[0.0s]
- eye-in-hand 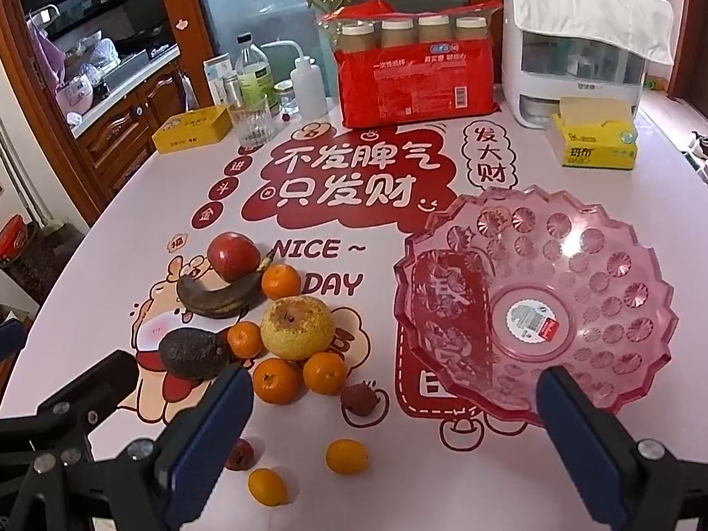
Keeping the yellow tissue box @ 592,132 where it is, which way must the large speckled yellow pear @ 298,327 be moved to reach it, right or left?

right

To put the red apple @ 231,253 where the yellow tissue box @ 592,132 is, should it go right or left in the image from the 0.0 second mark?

right

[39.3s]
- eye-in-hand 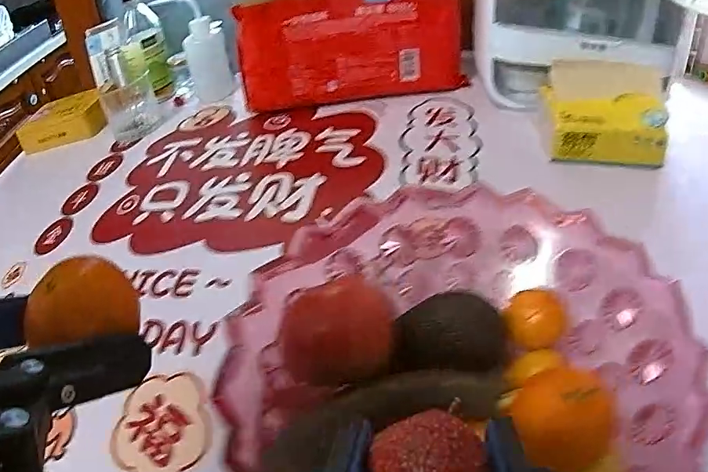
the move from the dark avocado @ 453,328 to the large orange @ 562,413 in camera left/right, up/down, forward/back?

right by 0.035 m, then down by 0.026 m, then back by 0.107 m

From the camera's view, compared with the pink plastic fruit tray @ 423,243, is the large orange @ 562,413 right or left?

right

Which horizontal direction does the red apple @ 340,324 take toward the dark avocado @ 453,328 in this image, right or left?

right

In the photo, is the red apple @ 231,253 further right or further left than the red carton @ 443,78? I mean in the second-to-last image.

left

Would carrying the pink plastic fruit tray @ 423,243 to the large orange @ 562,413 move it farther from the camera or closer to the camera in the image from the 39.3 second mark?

closer

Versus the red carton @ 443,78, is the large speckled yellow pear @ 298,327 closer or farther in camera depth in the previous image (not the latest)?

closer

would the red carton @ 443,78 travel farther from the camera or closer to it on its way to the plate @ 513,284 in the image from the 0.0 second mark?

closer

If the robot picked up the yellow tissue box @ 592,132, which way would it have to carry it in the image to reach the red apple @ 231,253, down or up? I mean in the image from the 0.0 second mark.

down

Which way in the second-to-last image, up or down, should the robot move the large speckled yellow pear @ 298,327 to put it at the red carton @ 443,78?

up

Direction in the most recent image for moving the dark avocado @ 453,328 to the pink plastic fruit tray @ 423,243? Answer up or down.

up

